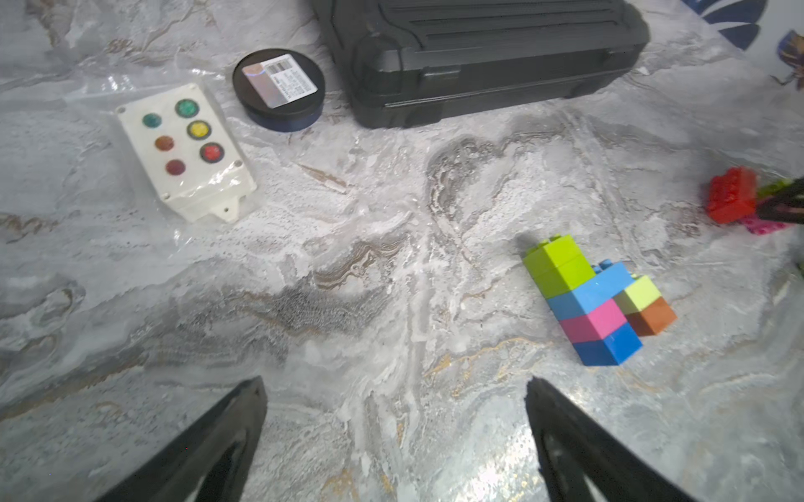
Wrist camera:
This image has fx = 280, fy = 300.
Question: A stop to keep the blue brick at pixel (573,304) from being shoved away by the gripper should go on which side of the blue brick at pixel (573,304), left or right, in the camera's view?
(A) right
(B) left
Answer: (A) right

Question: On which side of the blue brick at pixel (573,304), left or right as the camera sees it, should a brace go so it doesn't tip when the gripper pulls it sideways?
(A) right
(B) left
Answer: (B) left

